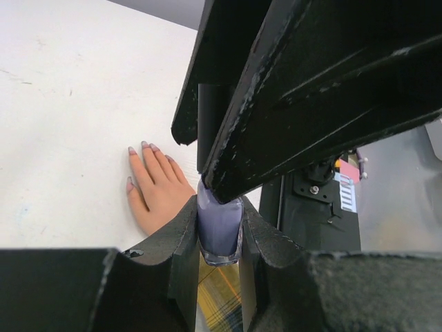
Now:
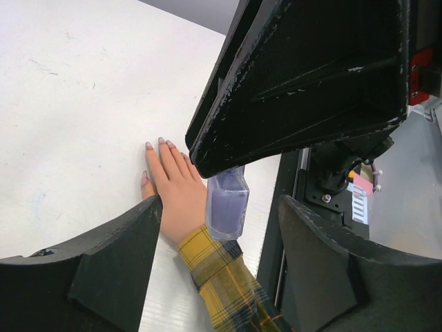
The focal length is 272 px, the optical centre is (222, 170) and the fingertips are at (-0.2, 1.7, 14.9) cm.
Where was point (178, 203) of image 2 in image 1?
[165, 206]
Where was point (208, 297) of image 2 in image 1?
[201, 300]
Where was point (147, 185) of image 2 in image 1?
[132, 190]
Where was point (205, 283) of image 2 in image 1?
[198, 285]
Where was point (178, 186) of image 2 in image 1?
[164, 189]
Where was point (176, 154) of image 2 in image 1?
[160, 157]
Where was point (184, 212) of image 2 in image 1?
[172, 216]
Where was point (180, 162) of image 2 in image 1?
[165, 165]
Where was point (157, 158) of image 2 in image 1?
[141, 163]
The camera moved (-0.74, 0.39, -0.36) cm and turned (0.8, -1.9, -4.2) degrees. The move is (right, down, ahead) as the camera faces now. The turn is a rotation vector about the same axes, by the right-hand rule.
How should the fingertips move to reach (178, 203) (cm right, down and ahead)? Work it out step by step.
Match in image 1: (165, 206)
Lens distortion: small
With the camera's turn undone = (165, 206) rotated by (-0.8, 1.9, 4.2) degrees = (172, 206)
Shift in x = 172 − 178 = -6 px, too small to triangulate
Estimated depth ≈ 35.1 cm
Right of the camera = (x − centre x) × depth / focal length = (178 − 222) × 35.1 / 272 = -5.7 cm
Down from the camera = (y − centre y) × depth / focal length = (203 − 170) × 35.1 / 272 = 4.3 cm
Offset = (right, down, depth) − fingertips = (-5.7, 4.3, 35.1) − (-0.2, 1.7, 14.9) = (-5.5, 2.6, 20.2) cm
Would closing now pinch that exact spot? no
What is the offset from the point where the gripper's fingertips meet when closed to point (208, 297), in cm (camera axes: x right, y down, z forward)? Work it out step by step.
Match in image 1: (201, 300)
Lens distortion: small
With the camera's turn undone = (201, 300) rotated by (-0.8, 1.9, 4.2) degrees = (200, 303)
Shift in x = 200 − 208 = -8 px, too small to triangulate
Estimated depth ≈ 30.1 cm
Right of the camera ≈ -1.6 cm
Down from the camera ≈ 14.2 cm
Offset = (right, down, depth) − fingertips = (-1.6, 14.2, 30.1) − (-0.2, 1.7, 14.9) = (-1.4, 12.5, 15.2) cm
Would closing now pinch that exact spot? no
